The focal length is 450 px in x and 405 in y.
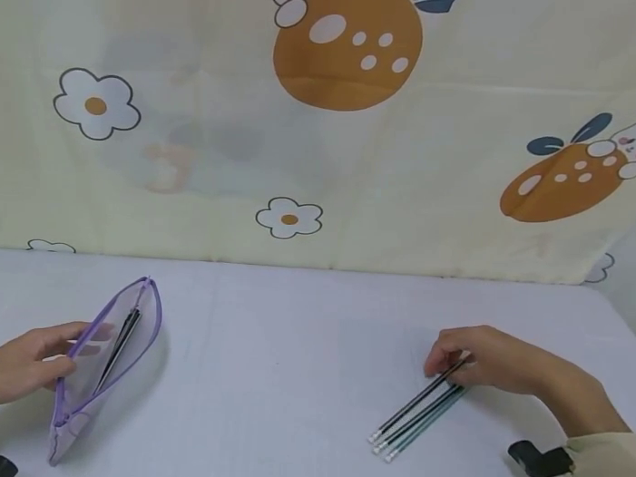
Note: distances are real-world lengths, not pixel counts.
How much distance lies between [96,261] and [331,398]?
15.84 inches

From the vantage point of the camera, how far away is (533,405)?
2.019ft

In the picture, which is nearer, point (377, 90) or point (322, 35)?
point (322, 35)

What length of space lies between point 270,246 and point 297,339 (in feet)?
0.512

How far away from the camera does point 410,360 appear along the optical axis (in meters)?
0.620

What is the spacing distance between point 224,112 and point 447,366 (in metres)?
0.447

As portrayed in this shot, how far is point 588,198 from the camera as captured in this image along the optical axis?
0.636m

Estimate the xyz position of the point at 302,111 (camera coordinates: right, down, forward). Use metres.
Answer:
(-0.017, -0.149, 0.479)

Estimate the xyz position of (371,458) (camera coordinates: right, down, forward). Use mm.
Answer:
(56, 266, 509)

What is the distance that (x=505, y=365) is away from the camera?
1.745 feet

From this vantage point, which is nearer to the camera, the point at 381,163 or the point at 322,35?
the point at 322,35

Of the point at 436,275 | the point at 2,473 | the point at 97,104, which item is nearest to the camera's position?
the point at 2,473

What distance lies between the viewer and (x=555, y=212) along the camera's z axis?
0.653 metres

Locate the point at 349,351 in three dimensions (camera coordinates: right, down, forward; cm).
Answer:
(3.8, 16.5, 61.0)

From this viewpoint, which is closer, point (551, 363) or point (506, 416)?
point (551, 363)

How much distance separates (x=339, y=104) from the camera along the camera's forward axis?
475mm

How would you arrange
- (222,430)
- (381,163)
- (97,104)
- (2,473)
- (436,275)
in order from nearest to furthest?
(2,473), (97,104), (222,430), (381,163), (436,275)

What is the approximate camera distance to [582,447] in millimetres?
468

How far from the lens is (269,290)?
672 millimetres

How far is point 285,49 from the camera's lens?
1.388 ft

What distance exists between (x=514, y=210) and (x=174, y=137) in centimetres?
44.0

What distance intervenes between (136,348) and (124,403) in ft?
0.233

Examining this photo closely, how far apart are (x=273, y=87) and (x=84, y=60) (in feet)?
0.616
